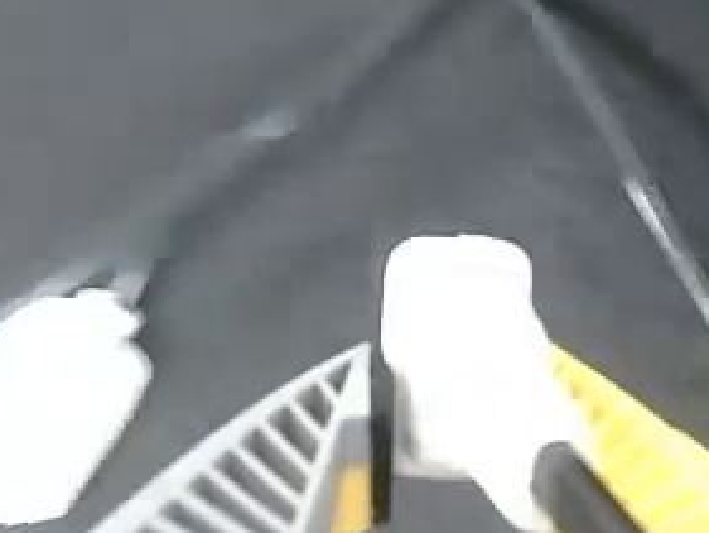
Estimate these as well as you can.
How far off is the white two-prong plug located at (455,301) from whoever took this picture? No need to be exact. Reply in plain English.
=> Along the camera's viewing axis, the white two-prong plug located at (455,301) is 128 mm out.
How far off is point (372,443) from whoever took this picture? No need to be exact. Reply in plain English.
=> Along the camera's viewing axis, point (372,443) is 125 mm out.
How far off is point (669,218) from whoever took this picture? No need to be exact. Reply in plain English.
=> Along the camera's viewing axis, point (669,218) is 228 mm out.
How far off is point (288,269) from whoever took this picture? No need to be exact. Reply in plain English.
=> Along the camera's viewing axis, point (288,269) is 272 mm out.
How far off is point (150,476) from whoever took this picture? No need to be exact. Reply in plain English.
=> Along the camera's viewing axis, point (150,476) is 285 mm out.
